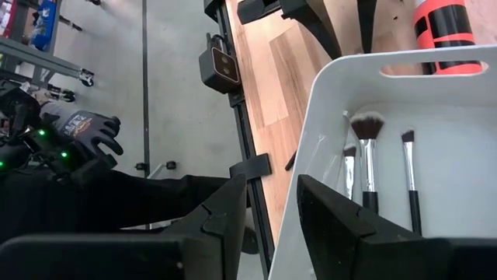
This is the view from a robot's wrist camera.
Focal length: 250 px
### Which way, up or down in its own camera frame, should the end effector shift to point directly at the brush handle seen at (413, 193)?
down

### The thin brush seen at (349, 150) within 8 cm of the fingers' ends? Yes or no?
no

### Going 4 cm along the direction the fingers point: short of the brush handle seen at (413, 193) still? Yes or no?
yes

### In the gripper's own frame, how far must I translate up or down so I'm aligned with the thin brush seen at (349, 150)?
down by 3.5 cm

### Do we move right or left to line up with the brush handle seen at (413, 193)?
right

